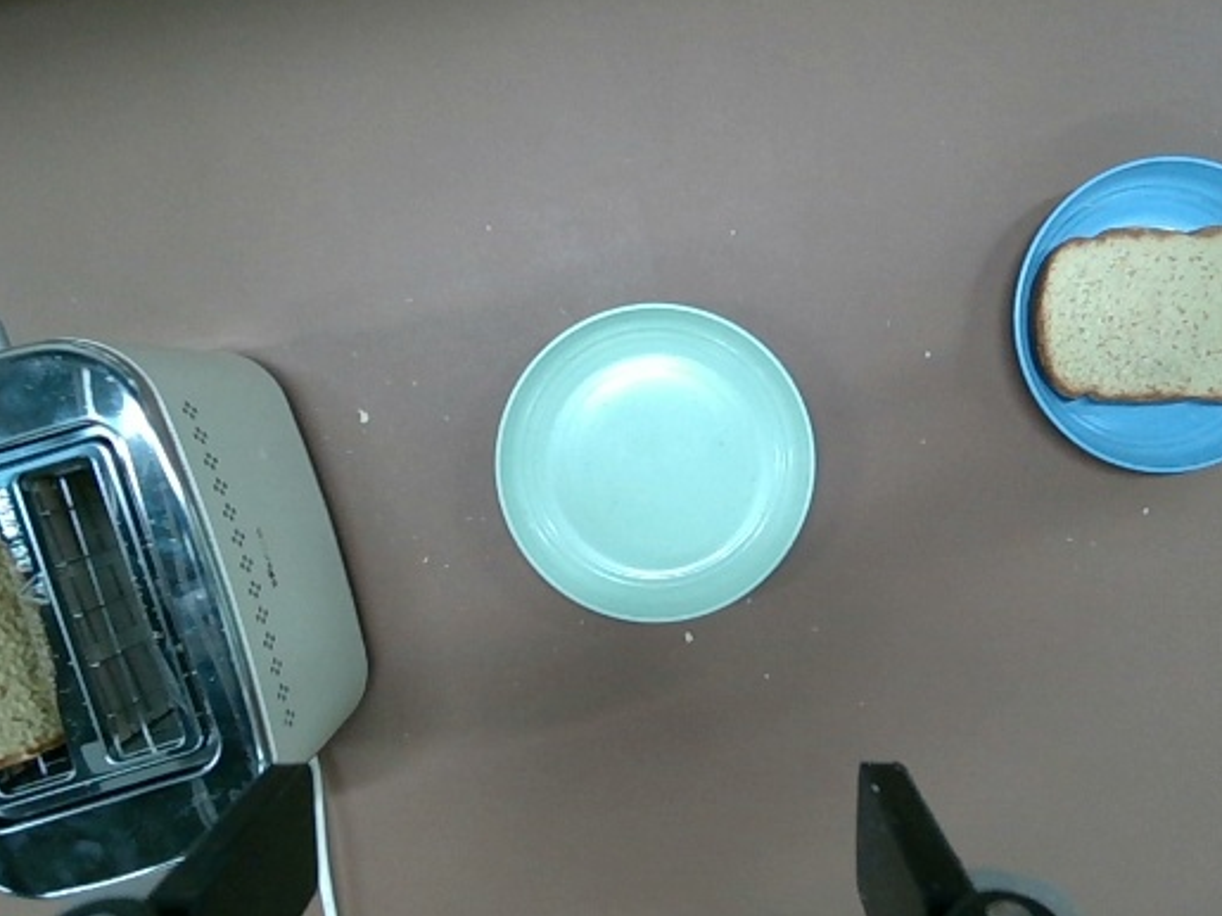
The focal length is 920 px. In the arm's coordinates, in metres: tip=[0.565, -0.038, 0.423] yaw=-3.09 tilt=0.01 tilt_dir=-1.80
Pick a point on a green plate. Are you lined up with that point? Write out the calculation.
Green plate: pixel (653, 461)
Spot straight below the gripper: (631, 481)
Gap right in the picture: about 0.015 m
Gap up in the picture: about 0.012 m
Picture right, in the arm's axes = (cos(yaw), sin(yaw)) = (cos(-3.09), sin(-3.09)) = (-0.999, -0.052)
Picture up, in the arm's axes = (-sin(yaw), cos(yaw)) = (0.052, -0.999)
Move = gap right * picture right + gap up * picture up = 0.015 * (-0.999, -0.052) + 0.012 * (0.052, -0.999) = (-0.014, -0.013) m
New position = tip + move = (0.565, -0.038) + (-0.014, -0.013) = (0.551, -0.051) m
Distance to move = sqrt((-0.014)^2 + (-0.013)^2) = 0.019 m
Lined up (within 0.02 m)? 0.019 < 0.02, so yes
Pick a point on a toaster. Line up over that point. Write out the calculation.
Toaster: pixel (143, 478)
Spot straight below the gripper: (631, 481)
Gap right in the picture: about -0.215 m
Gap up in the picture: about 0.028 m
Picture right, in the arm's axes = (cos(yaw), sin(yaw)) = (cos(-3.09), sin(-3.09)) = (-0.999, -0.052)
Picture up, in the arm's axes = (-sin(yaw), cos(yaw)) = (0.052, -0.999)
Move = gap right * picture right + gap up * picture up = -0.215 * (-0.999, -0.052) + 0.028 * (0.052, -0.999) = (0.216, -0.017) m
New position = tip + move = (0.565, -0.038) + (0.216, -0.017) = (0.781, -0.055) m
Distance to move = sqrt(0.216^2 + (-0.017)^2) = 0.217 m
Lined up already (within 0.02 m)? 0.217 >= 0.02, so no
